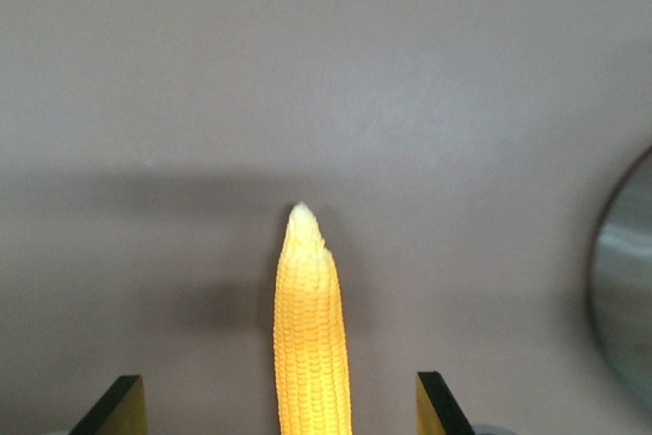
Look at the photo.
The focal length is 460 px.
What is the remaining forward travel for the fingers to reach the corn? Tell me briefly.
Around 10.1 centimetres to go.
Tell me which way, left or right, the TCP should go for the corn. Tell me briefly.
Going by the photo, right.
